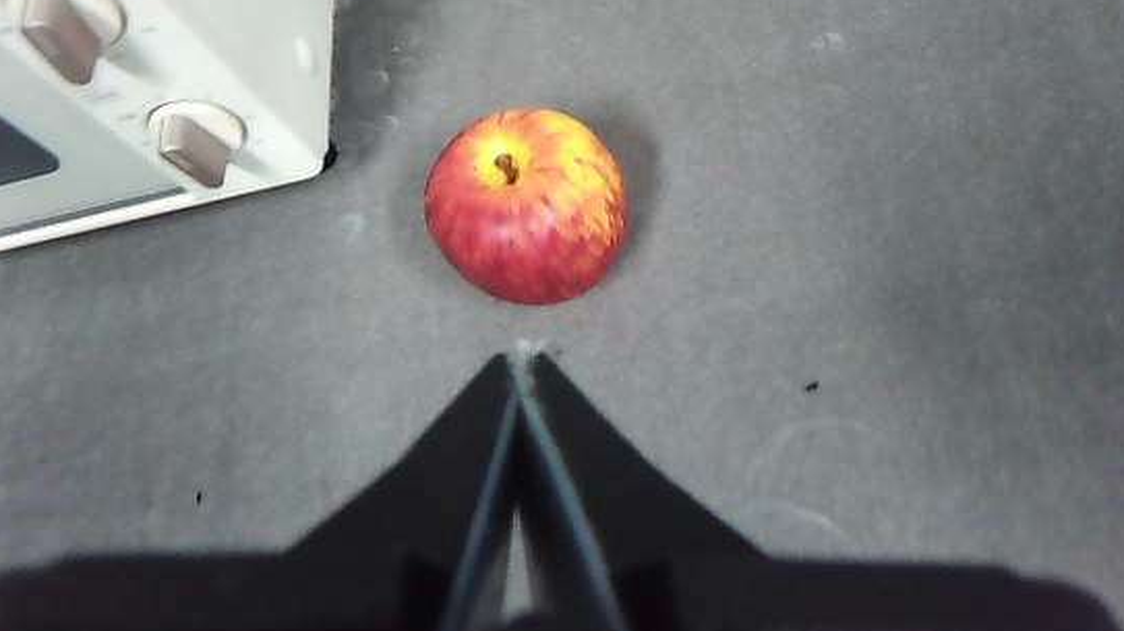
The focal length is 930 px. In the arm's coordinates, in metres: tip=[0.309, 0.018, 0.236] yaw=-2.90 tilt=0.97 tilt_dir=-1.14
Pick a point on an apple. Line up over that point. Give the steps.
Apple: pixel (526, 205)
Going straight down, the gripper lands at: (695, 620)
Error right in the image ≈ -0.040 m
Error up in the image ≈ 0.128 m
Image right, in the arm's axes = (cos(yaw), sin(yaw)) = (cos(-2.90), sin(-2.90)) = (-0.971, -0.239)
Image up, in the arm's axes = (-sin(yaw), cos(yaw)) = (0.239, -0.971)
Move = error right × image right + error up × image up = -0.040 × (-0.971, -0.239) + 0.128 × (0.239, -0.971) = (0.069, -0.115) m
Target = tip + move = (0.309, 0.018) + (0.069, -0.115) = (0.378, -0.097) m
Distance to move = √(0.069² + (-0.115)²) = 0.134 m
Already lined up (within 0.02 m)? 0.134 ≥ 0.02, so no
